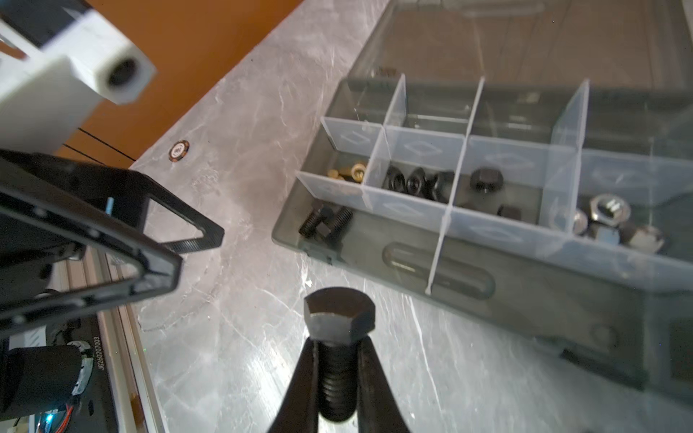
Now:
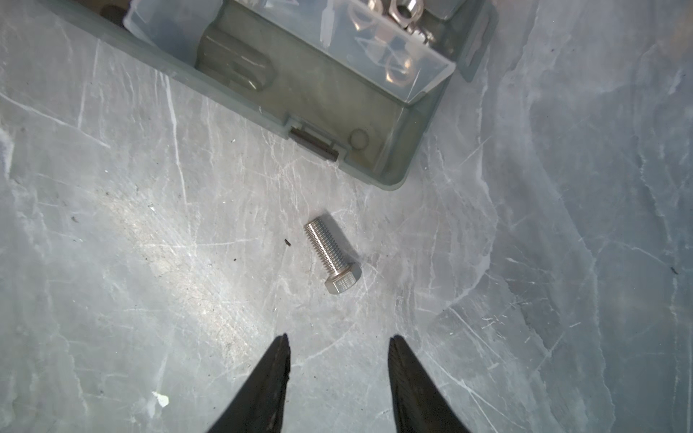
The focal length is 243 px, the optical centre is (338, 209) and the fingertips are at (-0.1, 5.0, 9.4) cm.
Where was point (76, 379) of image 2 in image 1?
out of view
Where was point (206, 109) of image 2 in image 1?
[442, 318]
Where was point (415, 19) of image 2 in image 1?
[623, 218]
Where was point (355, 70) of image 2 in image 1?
[575, 269]
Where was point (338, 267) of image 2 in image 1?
out of view
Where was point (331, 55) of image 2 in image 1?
[546, 261]
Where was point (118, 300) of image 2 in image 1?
out of view
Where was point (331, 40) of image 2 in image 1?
[550, 255]
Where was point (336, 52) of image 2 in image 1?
[554, 260]
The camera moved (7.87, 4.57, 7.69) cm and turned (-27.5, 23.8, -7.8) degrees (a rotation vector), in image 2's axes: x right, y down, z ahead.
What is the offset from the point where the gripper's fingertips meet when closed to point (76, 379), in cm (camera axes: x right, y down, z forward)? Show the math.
Same point in image 1: out of view, so can't triangulate
Depth by eye ≈ 16.6 cm
Right of the camera ≈ -17.9 cm
Down from the camera ≈ 10.9 cm
Offset = (right, down, depth) − fingertips = (-17.9, 10.9, 16.6) − (-0.1, 5.0, 9.4) = (-17.8, 5.9, 7.2) cm
Would closing now pinch that exact spot? no
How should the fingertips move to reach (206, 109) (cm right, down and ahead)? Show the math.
Same point in image 1: (442, 318)
Lens distortion: small
Corrected for the turn = (442, 318) rotated by (27.5, -23.8, 7.8) degrees = (324, 195)
Parallax in x = 324 − 206 = 118 px
Pixels from centre = 324 − 338 = -14 px
Depth = (focal length × move right − pixels from centre × move ahead) / parallax = (243 × 7.87 − (-14) × 7.69) / 118 = (1912.41 − (-107.66)) / 118 = 2020.07 / 118 = 17.1 cm
Right of the camera ≈ -9.3 cm
Down from the camera ≈ -6.6 cm
Offset = (right, down, depth) − fingertips = (-9.3, -6.6, 17.1) − (-0.1, 5.0, 9.4) = (-9.2, -11.6, 7.7) cm
Would closing now pinch that exact spot? no
